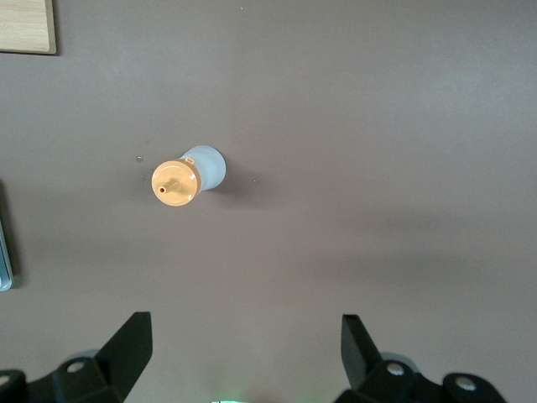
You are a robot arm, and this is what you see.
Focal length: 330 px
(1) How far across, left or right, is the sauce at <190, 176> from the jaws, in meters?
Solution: 0.077m left
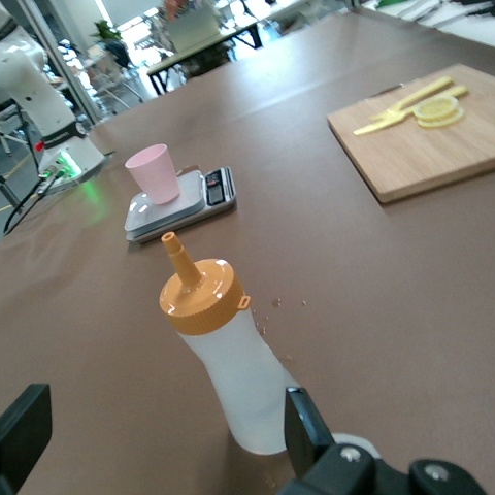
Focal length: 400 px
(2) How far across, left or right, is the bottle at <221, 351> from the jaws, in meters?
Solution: 0.027m right
